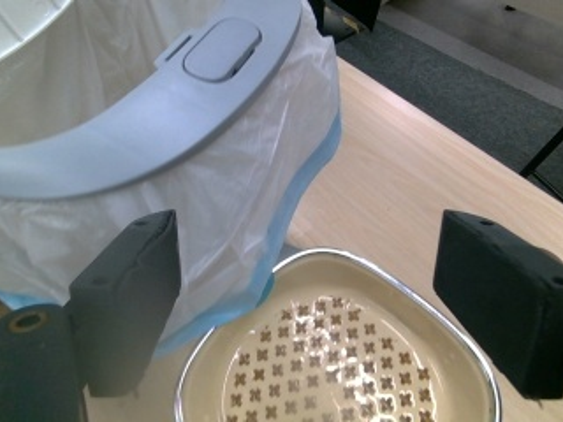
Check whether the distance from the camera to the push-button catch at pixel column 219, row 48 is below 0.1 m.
no
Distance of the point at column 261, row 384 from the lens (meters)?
0.221 m
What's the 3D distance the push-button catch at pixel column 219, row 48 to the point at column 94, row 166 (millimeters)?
69 mm
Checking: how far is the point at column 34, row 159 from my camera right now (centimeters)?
12.8 cm
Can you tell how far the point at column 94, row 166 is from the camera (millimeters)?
128 mm
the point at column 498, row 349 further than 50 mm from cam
yes
